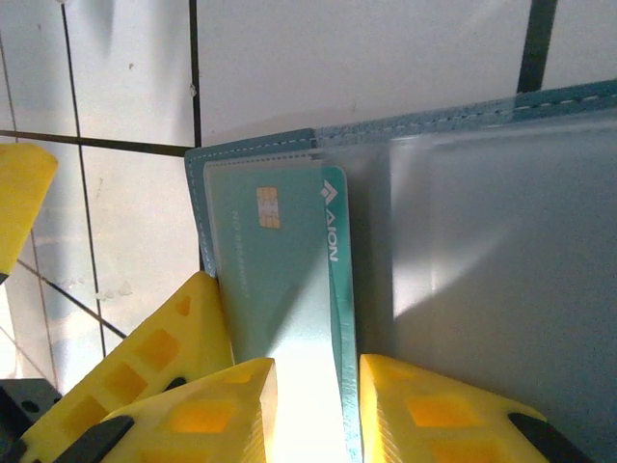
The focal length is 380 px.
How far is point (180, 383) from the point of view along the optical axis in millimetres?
104

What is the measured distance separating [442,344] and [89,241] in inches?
7.71

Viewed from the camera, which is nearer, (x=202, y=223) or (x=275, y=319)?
(x=275, y=319)

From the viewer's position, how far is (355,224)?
0.089 meters

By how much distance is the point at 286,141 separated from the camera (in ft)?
0.331

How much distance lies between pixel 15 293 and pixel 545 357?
0.399 m

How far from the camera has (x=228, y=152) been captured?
11.4cm

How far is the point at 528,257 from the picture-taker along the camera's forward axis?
0.067 m

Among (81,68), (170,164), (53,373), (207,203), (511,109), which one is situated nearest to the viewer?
(511,109)

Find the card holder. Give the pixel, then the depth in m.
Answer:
[253, 146], 0.109 m

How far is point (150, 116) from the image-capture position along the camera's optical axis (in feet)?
0.482

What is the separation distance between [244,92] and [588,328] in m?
0.101

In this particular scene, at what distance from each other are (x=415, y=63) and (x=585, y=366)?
0.066m

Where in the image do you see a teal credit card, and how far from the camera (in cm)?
(289, 280), 9.9 cm

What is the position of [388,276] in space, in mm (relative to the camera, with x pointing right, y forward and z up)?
(18, 87, -9)

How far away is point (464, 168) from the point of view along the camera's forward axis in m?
0.072

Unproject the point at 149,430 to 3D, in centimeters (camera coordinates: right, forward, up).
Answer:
(-2.5, 6.0, -3.1)

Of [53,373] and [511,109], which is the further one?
[53,373]

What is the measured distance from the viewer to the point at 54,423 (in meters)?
0.096
